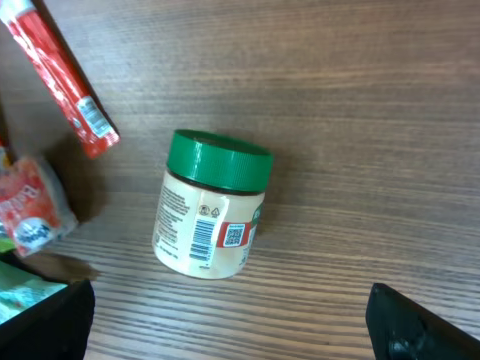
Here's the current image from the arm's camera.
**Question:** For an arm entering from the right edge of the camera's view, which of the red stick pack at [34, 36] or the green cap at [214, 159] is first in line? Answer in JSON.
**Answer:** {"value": "the green cap"}

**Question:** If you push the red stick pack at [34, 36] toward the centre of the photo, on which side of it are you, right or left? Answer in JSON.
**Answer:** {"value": "left"}

